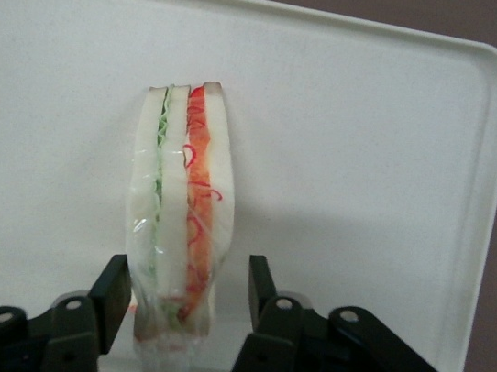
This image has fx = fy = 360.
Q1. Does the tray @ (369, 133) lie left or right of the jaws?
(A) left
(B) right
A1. B

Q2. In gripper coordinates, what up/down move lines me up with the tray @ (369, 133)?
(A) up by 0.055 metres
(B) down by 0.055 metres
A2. A

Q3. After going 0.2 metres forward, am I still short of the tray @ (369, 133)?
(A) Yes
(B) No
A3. B

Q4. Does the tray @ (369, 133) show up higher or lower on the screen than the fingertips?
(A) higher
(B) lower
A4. A

